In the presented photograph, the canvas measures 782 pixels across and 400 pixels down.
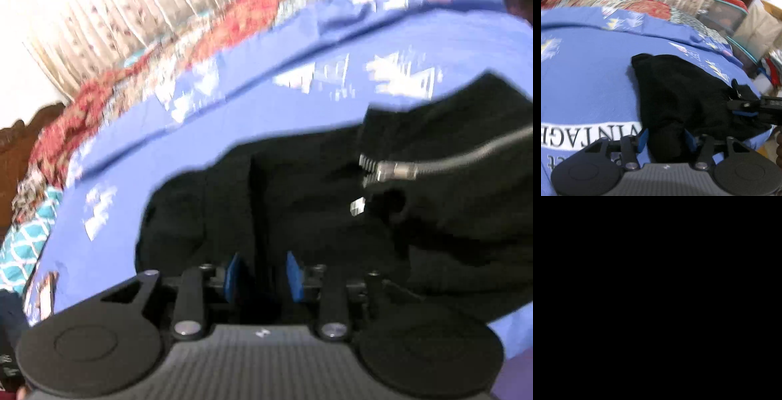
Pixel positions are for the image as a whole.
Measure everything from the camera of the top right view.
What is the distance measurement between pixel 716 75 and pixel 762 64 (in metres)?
0.56

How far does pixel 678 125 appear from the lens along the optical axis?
5.52 inches

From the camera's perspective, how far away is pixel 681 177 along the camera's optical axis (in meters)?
0.05

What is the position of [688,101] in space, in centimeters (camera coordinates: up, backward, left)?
(-0.5, -16.3, -3.8)

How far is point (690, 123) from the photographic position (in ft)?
0.49

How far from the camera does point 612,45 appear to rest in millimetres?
296

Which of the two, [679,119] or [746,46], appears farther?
[746,46]

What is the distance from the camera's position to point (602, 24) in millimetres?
366

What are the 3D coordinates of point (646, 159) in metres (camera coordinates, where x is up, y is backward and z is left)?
(-0.073, -0.127, 0.018)

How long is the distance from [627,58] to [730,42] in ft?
3.01

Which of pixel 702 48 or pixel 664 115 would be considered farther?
pixel 702 48

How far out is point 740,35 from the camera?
0.71m

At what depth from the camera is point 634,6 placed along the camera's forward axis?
459 millimetres

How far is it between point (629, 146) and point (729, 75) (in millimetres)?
537

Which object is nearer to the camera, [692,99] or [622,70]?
[692,99]

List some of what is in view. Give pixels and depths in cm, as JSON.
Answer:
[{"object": "blue bedsheet", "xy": [592, 82], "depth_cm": 18.0}, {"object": "black pants", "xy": [679, 92], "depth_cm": 16.4}]

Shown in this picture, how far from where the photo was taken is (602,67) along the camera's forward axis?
21.7 cm

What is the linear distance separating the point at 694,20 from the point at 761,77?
66.2 cm
